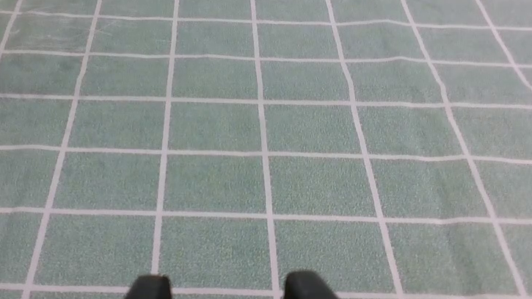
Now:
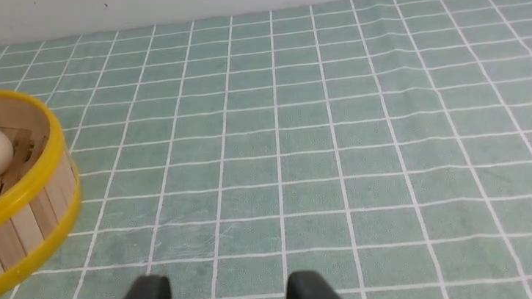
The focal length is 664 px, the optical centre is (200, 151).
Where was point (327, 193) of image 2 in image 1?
[233, 2]
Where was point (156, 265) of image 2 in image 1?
[9, 54]
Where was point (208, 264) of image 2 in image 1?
[75, 59]
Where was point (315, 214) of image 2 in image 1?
[215, 21]
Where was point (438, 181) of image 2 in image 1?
[360, 2]
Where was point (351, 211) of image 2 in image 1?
[259, 22]
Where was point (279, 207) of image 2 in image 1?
[174, 10]
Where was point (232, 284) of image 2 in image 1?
[102, 83]
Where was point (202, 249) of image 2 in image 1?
[70, 43]
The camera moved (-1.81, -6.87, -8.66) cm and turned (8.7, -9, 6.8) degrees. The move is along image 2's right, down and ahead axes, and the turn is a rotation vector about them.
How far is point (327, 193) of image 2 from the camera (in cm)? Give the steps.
Same point in image 1: (233, 2)
Lens distortion: small
Without the rotation = (233, 2) rotated by (-8.7, 9, -6.8) degrees = (325, 94)
Disparity in y = 94 - 193 = -99 px
Pixels from centre = 94 - 151 = -57 px
Depth = (focal length * move down - pixels from centre * move ahead) / disparity = (664 * (-6.87) - (-57) * (-8.66)) / (-99) = (-4561.68 - 493.62) / (-99) = -5055.3 / (-99) = 51.1 cm
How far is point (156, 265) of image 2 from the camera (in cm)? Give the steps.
Same point in image 1: (9, 54)
Lens distortion: small
Without the rotation = (9, 54) rotated by (-8.7, 9, -6.8) degrees = (115, 173)
Disparity in y = 173 - 265 = -92 px
Pixels from centre = 173 - 151 = 22 px
Depth = (focal length * move down - pixels from centre * move ahead) / disparity = (664 * (-6.87) - 22 * (-8.66)) / (-92) = (-4561.68 - (-190.52)) / (-92) = -4371.16 / (-92) = 47.5 cm
